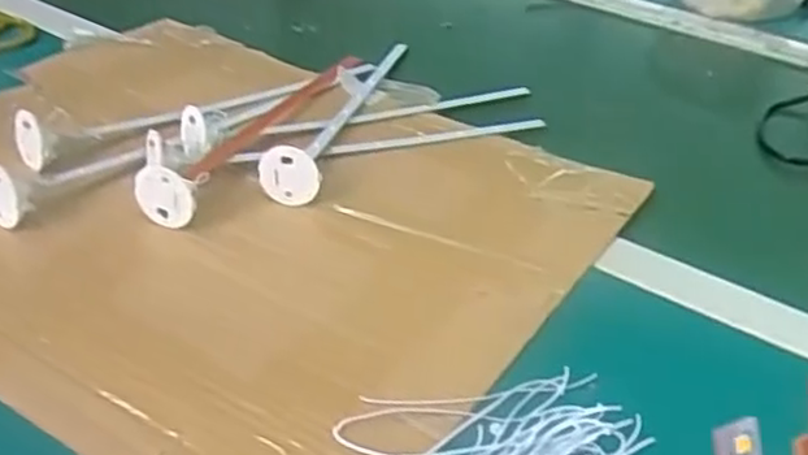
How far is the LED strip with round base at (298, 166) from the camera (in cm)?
63.7
